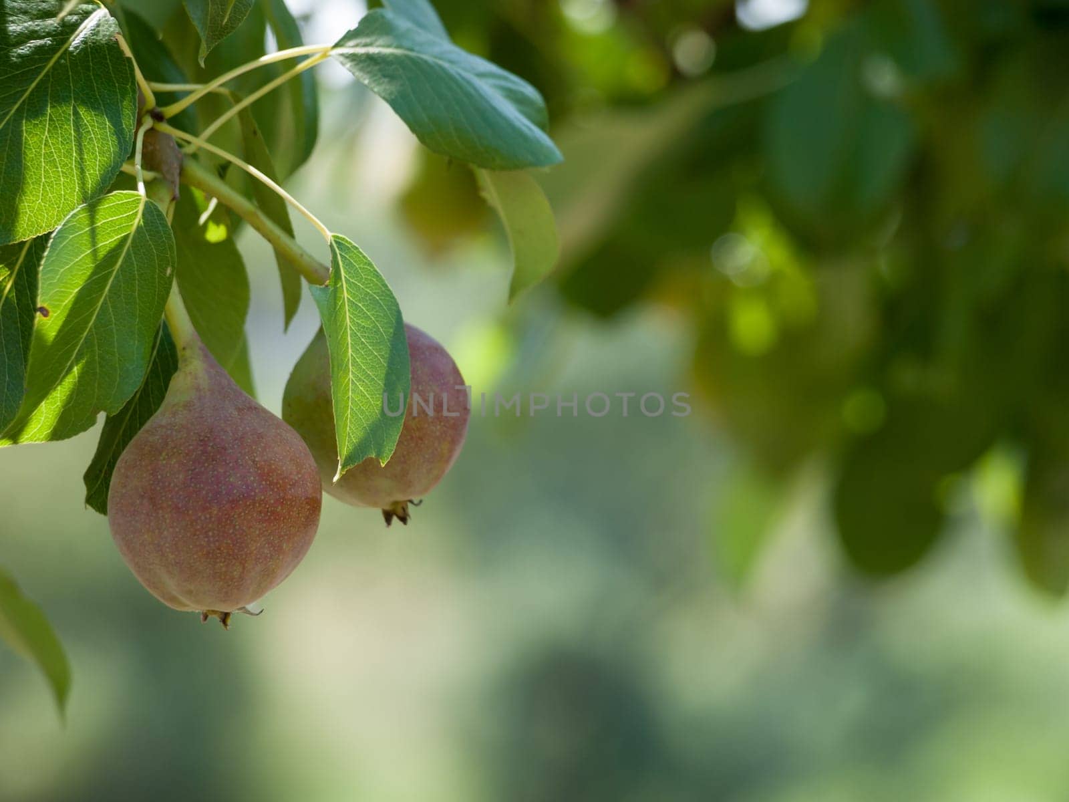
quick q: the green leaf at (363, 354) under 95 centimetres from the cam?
Yep.
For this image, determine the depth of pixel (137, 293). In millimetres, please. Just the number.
428
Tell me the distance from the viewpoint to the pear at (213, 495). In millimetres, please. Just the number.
427
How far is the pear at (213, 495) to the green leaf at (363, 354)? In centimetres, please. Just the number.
4.9
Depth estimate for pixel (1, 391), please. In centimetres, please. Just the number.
43.5
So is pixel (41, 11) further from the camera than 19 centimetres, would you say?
Yep.
